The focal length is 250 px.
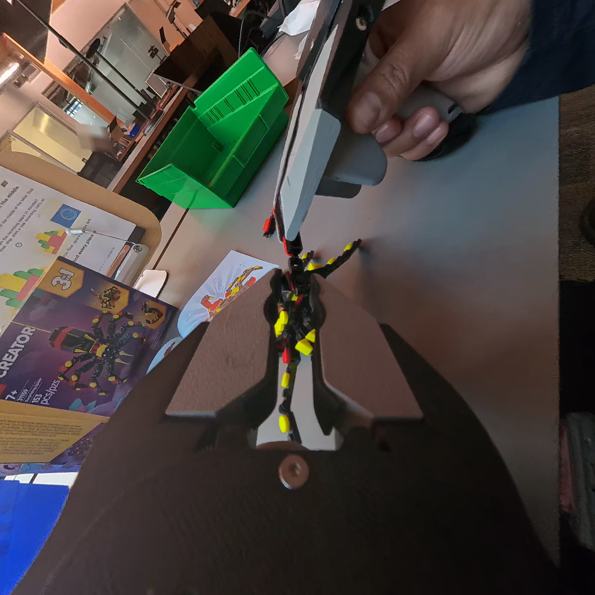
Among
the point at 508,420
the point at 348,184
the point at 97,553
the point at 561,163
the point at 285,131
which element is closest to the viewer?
the point at 97,553

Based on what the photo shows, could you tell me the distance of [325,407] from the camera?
0.241 ft

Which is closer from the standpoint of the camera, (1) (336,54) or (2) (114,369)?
(1) (336,54)

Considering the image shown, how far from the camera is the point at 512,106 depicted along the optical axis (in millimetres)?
171

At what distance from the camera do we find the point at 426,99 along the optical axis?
0.530ft

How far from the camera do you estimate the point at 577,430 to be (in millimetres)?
119

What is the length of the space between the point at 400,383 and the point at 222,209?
0.433 m

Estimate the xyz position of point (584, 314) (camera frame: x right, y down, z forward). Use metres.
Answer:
(0.227, 0.013, 0.197)

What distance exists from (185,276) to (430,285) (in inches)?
14.13

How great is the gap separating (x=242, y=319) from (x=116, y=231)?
0.394 metres

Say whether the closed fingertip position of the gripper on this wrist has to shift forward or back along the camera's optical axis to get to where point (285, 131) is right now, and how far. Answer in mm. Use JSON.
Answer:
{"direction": "forward", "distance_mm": 265}

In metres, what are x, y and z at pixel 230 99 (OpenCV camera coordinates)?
(-0.124, -0.366, 0.462)

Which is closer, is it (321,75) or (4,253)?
(321,75)

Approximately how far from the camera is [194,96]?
73.61 inches

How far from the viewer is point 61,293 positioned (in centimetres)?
26.5

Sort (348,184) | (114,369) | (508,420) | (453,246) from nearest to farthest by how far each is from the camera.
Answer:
(508,420), (453,246), (348,184), (114,369)

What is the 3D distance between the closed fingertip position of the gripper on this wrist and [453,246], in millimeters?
99

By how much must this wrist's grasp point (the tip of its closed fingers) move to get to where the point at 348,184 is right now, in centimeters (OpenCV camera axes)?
(3.6, -6.6, 2.6)

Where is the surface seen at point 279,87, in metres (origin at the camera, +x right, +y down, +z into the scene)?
(-0.027, -0.322, 0.384)

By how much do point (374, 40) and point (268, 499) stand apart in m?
0.218

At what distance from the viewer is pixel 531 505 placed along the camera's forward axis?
94 mm

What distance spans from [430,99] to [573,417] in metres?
0.198

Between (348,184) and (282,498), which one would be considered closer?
(282,498)

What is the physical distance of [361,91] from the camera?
0.426ft

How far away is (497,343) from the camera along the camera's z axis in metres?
0.121

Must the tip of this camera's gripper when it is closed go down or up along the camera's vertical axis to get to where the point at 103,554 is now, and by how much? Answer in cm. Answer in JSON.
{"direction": "down", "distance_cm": 5.6}

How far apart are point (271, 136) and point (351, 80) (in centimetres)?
33.3
